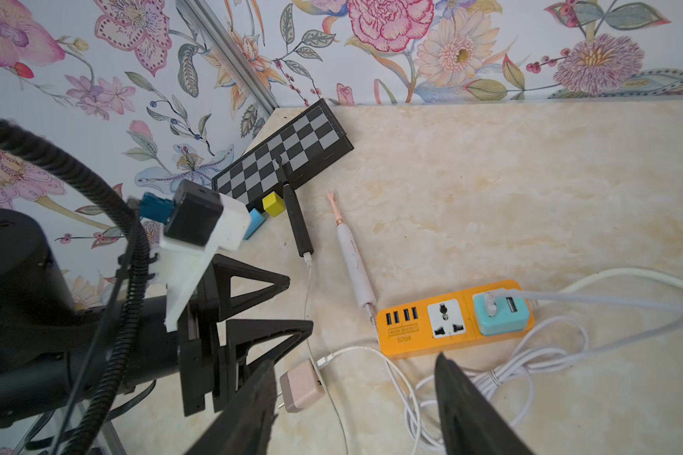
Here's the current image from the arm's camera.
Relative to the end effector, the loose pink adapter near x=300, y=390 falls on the left.
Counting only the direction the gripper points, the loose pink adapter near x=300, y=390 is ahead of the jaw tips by 14.4 cm.
